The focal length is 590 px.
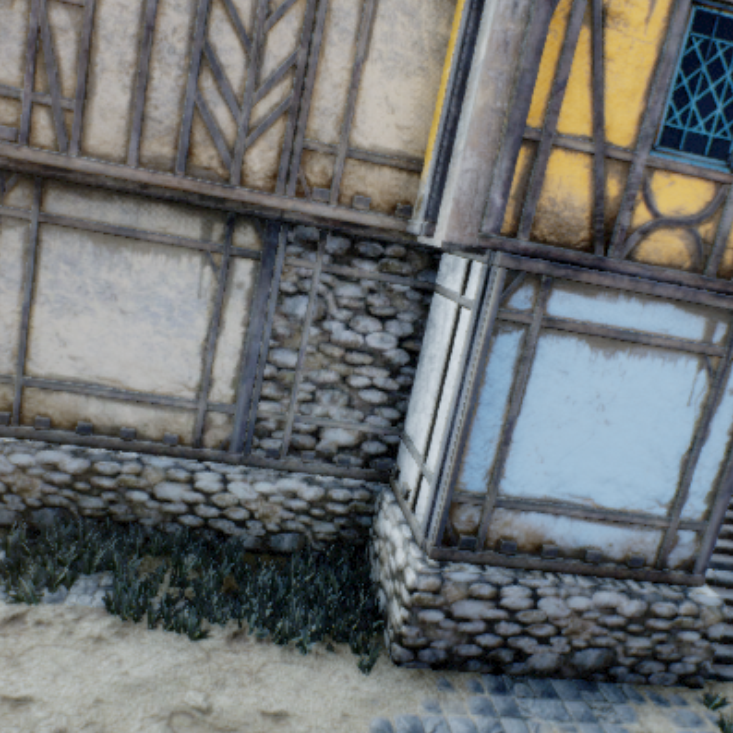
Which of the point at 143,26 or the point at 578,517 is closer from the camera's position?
the point at 143,26

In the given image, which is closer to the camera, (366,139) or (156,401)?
(366,139)

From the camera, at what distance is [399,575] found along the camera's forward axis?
6.03 meters

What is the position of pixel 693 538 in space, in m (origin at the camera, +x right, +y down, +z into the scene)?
(3.33, 1.73, 6.47)

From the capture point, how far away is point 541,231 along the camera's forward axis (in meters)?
5.35

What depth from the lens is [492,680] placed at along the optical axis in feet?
19.8

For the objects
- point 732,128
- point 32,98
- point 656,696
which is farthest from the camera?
point 656,696

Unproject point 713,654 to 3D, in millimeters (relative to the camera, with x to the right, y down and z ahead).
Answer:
(3534, 2918, 6573)

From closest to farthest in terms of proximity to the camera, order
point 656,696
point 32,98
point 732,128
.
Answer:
point 32,98 → point 732,128 → point 656,696

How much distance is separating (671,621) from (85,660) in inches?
219

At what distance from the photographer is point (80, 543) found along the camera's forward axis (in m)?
6.40

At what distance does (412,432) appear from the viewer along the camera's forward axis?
691cm

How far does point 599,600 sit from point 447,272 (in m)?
3.60

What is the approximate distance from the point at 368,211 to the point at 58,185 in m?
3.22

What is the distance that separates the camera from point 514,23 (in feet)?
15.7

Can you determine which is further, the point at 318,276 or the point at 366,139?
the point at 318,276

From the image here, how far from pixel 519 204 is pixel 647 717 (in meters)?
4.98

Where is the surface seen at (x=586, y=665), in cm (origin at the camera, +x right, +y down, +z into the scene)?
(216, 295, 630)

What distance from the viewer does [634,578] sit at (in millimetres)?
6411

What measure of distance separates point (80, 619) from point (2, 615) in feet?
2.19

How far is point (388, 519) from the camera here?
22.0ft

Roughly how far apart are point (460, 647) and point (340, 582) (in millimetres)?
1431

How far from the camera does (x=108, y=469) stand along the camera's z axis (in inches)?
257
